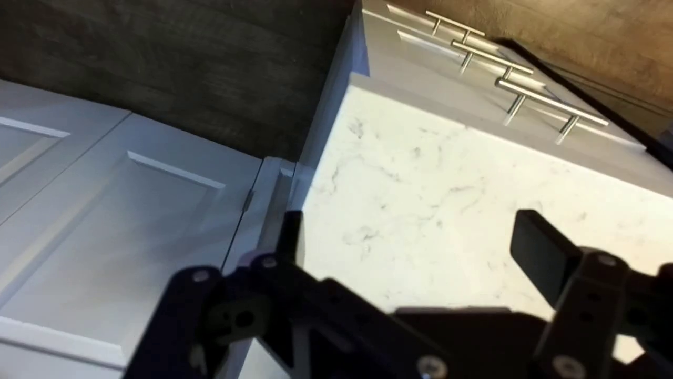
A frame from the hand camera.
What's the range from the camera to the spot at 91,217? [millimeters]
Approximately 789 mm
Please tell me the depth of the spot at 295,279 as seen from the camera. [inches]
Approximately 4.2 in
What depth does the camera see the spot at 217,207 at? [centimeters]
Approximately 97.1 cm
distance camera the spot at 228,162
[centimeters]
Approximately 110.8 cm
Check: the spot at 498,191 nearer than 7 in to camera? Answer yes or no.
No
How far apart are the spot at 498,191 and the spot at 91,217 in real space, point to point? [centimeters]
Approximately 78.4 cm
